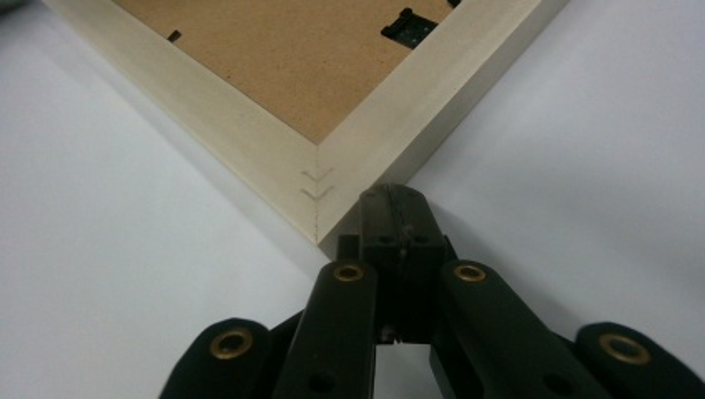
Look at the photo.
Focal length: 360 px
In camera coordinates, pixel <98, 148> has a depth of 17.4 centimetres.
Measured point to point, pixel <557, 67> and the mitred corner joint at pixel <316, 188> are 10.6 centimetres apart.
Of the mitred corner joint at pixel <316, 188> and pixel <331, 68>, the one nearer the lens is the mitred corner joint at pixel <316, 188>.
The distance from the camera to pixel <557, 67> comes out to 13.9 centimetres.
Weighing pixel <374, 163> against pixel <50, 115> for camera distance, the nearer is pixel <374, 163>.
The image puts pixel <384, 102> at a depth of 13.1 centimetres.
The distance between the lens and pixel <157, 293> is 13.3 centimetres.
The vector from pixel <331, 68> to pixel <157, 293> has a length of 11.9 centimetres.
